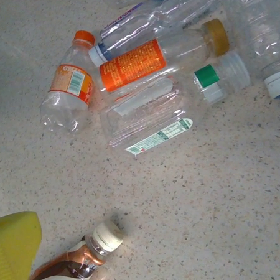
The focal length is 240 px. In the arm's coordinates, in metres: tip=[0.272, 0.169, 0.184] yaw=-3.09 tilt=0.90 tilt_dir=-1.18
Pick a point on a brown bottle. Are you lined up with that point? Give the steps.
Brown bottle: pixel (80, 262)
Going straight down, the gripper lands at: (227, 225)
Offset right in the picture ≈ -0.147 m
Offset up in the picture ≈ -0.035 m
Picture right, in the arm's axes = (cos(yaw), sin(yaw)) = (cos(-3.09), sin(-3.09)) = (-0.999, -0.052)
Picture up, in the arm's axes = (-sin(yaw), cos(yaw)) = (0.052, -0.999)
Move = offset right × picture right + offset up × picture up = -0.147 × (-0.999, -0.052) + (-0.035) × (0.052, -0.999) = (0.145, 0.043) m
Goal = tip + move = (0.272, 0.169) + (0.145, 0.043) = (0.417, 0.212) m
Length of the move = √(0.145² + 0.043²) = 0.151 m
Lined up (within 0.02 m)? 0.151 ≥ 0.02, so no
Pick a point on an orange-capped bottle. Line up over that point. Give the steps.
Orange-capped bottle: pixel (68, 91)
Going straight down, the gripper lands at: (227, 225)
Offset right in the picture ≈ -0.174 m
Offset up in the picture ≈ 0.164 m
Picture right, in the arm's axes = (cos(yaw), sin(yaw)) = (cos(-3.09), sin(-3.09)) = (-0.999, -0.052)
Picture up, in the arm's axes = (-sin(yaw), cos(yaw)) = (0.052, -0.999)
Move = offset right × picture right + offset up × picture up = -0.174 × (-0.999, -0.052) + 0.164 × (0.052, -0.999) = (0.182, -0.155) m
Goal = tip + move = (0.272, 0.169) + (0.182, -0.155) = (0.454, 0.014) m
Length of the move = √(0.182² + (-0.155)²) = 0.239 m
Lined up before the move (within 0.02 m)? 0.239 ≥ 0.02, so no
